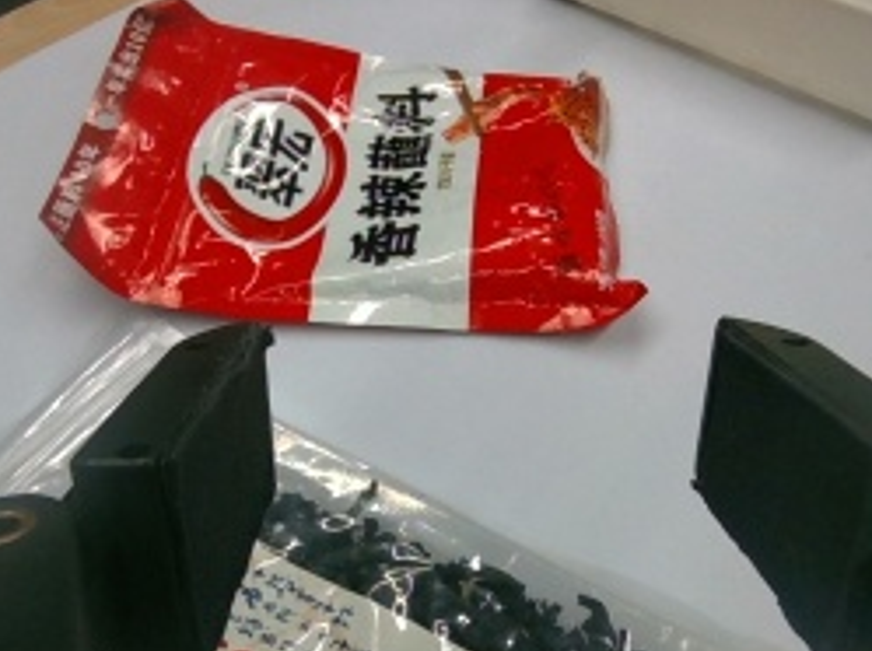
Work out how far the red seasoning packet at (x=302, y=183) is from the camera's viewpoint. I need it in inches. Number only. 12.3
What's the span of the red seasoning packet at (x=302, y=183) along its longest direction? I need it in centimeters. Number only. 21.0
